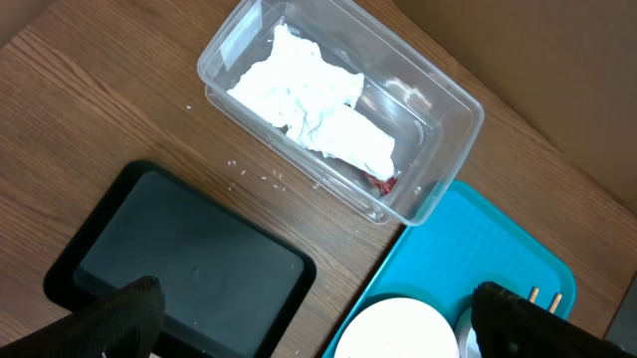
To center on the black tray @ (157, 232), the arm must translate left.
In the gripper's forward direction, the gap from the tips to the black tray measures twenty-seven centimetres.
